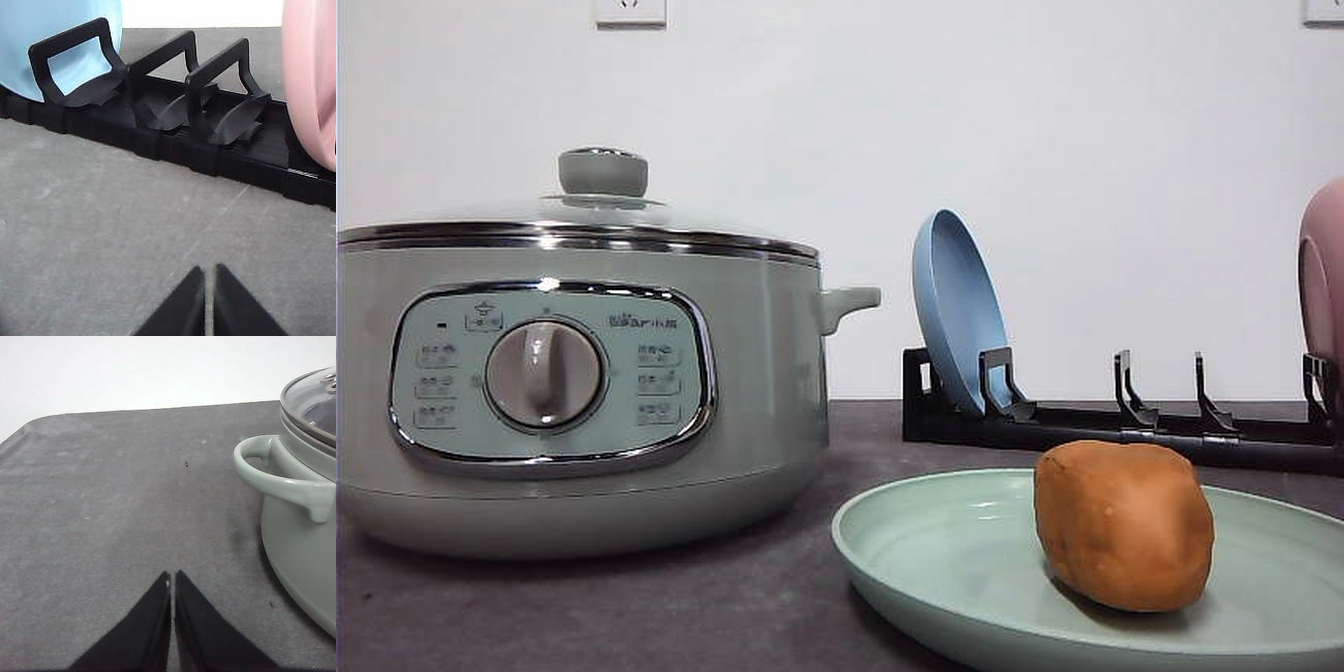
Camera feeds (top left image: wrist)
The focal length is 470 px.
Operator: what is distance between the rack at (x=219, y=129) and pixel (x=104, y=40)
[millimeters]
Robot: 190 millimeters
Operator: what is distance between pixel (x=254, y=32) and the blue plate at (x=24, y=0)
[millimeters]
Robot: 335 millimeters
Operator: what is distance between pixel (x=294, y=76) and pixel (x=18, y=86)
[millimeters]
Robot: 273 millimeters
